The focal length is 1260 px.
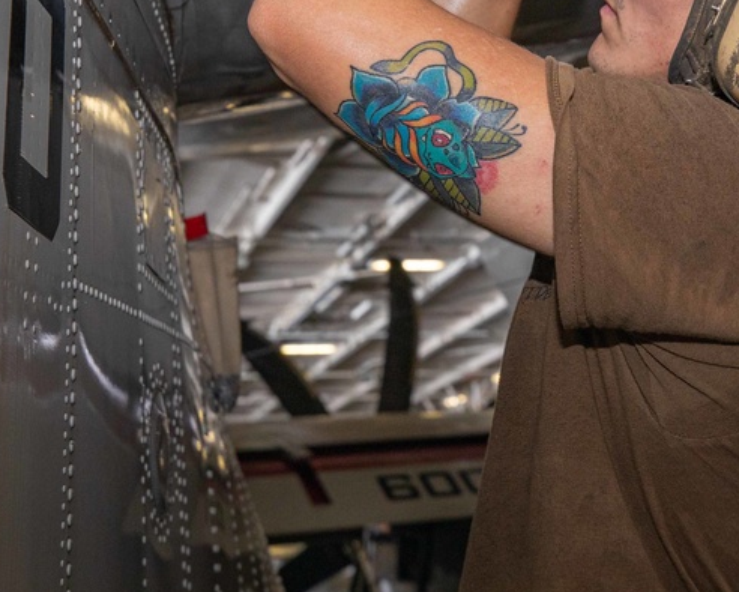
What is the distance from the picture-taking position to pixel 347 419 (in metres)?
7.82

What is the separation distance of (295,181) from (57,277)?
10268mm

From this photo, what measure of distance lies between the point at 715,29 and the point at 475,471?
6.59 meters

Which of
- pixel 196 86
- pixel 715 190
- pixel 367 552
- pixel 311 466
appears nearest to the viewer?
pixel 715 190

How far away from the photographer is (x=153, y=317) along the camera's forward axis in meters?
2.46

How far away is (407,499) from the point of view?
304 inches

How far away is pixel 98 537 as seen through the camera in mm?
1871

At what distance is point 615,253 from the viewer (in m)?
1.28

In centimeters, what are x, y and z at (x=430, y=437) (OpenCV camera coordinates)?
(38, 88, 788)

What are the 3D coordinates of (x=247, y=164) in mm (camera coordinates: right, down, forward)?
(-1106, -1193, 11422)

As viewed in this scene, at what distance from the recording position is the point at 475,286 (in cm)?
1750

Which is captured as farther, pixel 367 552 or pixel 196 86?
pixel 367 552

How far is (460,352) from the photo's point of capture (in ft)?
74.2

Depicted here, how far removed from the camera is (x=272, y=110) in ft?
16.8

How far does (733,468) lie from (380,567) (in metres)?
9.44

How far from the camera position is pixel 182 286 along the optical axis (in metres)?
2.88

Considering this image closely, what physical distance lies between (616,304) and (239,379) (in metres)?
2.48

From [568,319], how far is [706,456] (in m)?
0.28

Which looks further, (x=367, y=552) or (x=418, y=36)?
(x=367, y=552)

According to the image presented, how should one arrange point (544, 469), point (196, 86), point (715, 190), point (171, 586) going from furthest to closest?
point (196, 86) → point (171, 586) → point (544, 469) → point (715, 190)

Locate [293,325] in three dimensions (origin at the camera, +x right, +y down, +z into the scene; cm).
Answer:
(-118, 45, 1985)

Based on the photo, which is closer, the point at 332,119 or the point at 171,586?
the point at 332,119

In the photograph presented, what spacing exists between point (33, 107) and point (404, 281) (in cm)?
711
